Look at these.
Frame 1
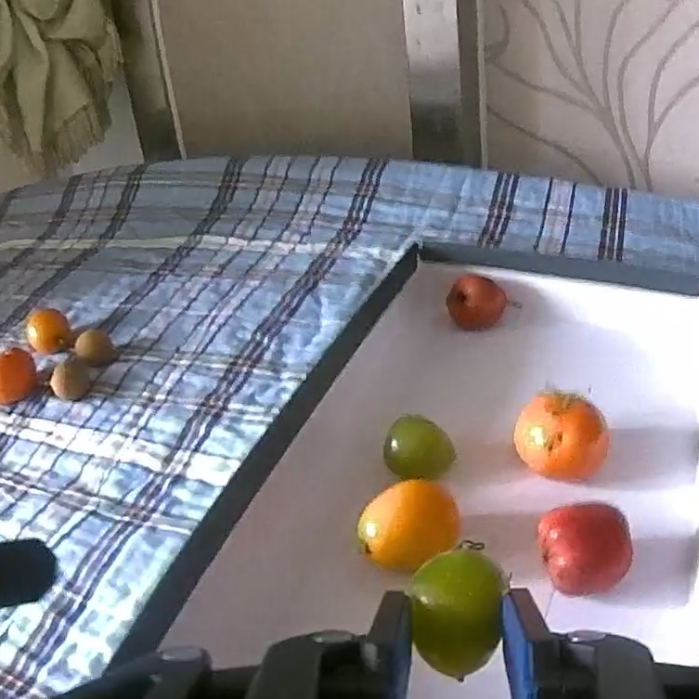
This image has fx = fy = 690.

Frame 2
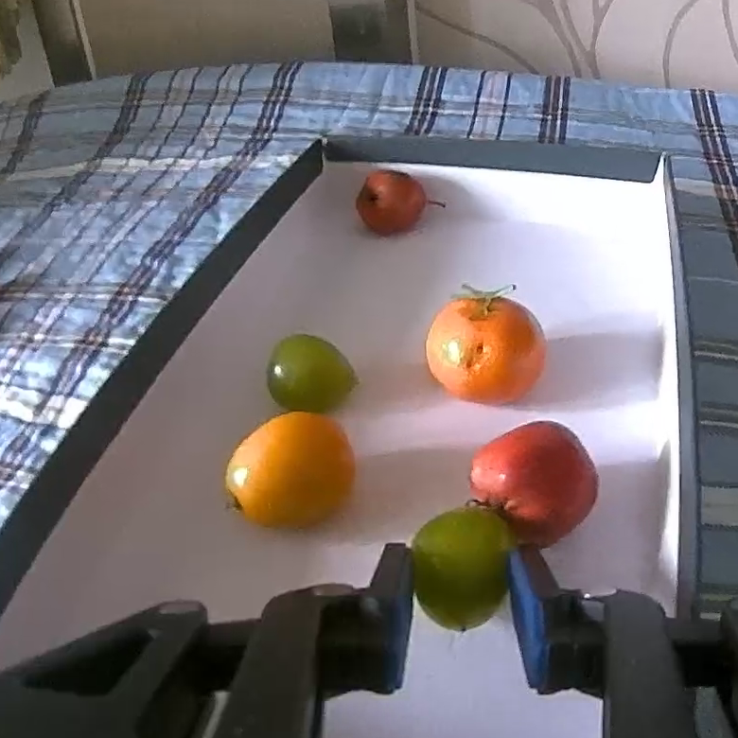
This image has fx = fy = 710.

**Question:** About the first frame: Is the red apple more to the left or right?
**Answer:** Right

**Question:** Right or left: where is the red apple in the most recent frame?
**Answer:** Right

